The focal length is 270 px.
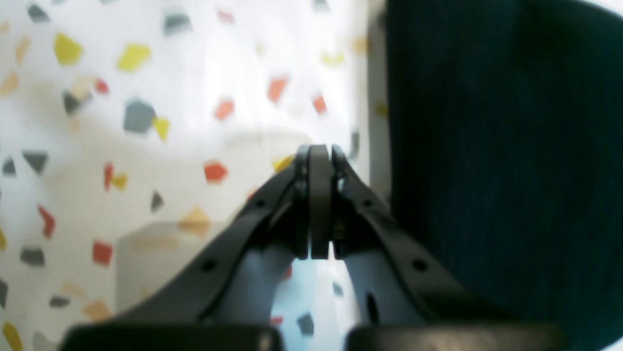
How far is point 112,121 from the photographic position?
10.8cm

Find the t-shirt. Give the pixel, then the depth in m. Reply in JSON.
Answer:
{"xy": [498, 161], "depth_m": 0.130}

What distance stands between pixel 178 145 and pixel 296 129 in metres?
0.05

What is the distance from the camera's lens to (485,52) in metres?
0.13

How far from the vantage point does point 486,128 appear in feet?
0.42

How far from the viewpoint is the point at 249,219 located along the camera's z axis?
0.08 m

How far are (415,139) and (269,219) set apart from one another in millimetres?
80

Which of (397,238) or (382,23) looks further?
(382,23)

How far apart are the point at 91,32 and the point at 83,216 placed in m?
0.07

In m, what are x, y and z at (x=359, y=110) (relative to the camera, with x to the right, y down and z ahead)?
(0.022, -0.029, 0.121)

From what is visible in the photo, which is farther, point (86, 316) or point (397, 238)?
point (86, 316)

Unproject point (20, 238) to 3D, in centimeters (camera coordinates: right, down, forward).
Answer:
(-11.4, 2.5, 10.5)

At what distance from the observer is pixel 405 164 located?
0.12m

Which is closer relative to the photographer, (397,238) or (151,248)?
(397,238)

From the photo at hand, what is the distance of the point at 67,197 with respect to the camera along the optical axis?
10.6cm

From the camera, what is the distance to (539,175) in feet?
0.43

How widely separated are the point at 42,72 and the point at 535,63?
218 millimetres

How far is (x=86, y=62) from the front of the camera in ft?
0.35
